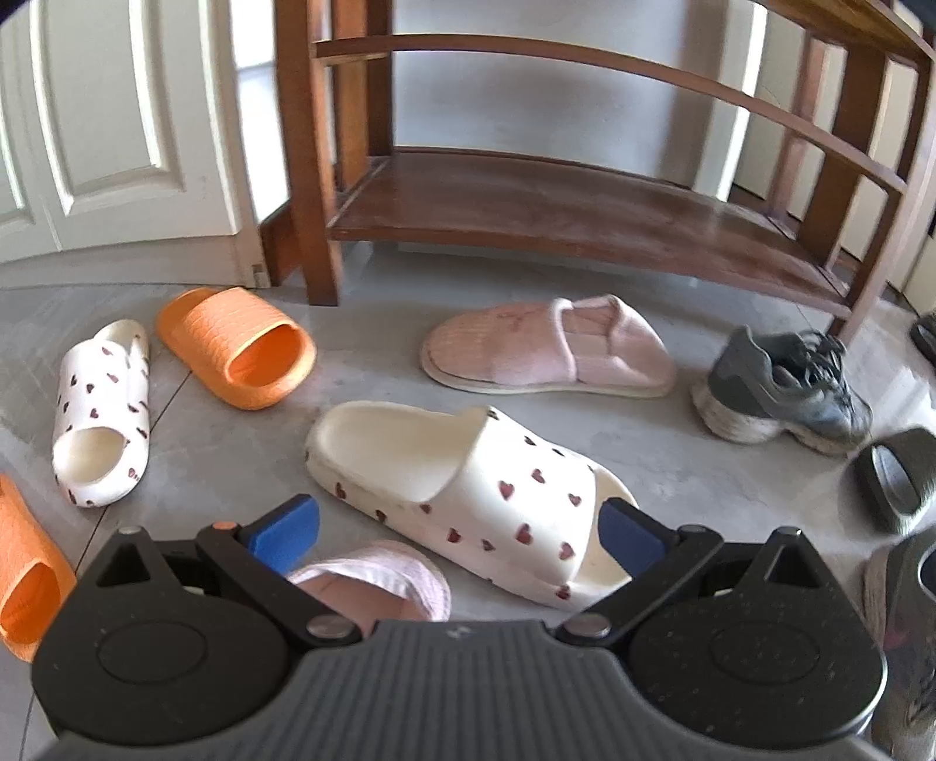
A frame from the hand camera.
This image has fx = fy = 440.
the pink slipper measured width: 8.1 centimeters.
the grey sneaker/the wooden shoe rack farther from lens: The wooden shoe rack.
